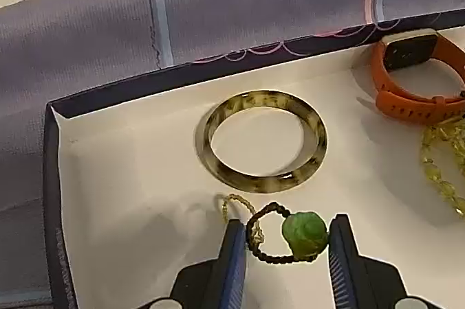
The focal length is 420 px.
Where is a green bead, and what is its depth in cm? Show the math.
Location: (303, 230)
Endpoints: (294, 213), (318, 254)
Size in pixels = sqrt((318 - 294)^2 + (254 - 213)^2) = 48 px
Actual size ≈ 1.5 cm
Distance from the camera = focal length * actual size / size in pixels = 420 * 1.5 / 48 = 13.1 cm
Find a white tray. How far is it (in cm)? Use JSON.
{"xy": [139, 196], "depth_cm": 19.1}
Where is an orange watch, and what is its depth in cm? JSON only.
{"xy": [399, 51], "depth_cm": 25.0}
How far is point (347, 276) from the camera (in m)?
0.09
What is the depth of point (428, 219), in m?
0.19
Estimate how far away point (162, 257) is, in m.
0.17
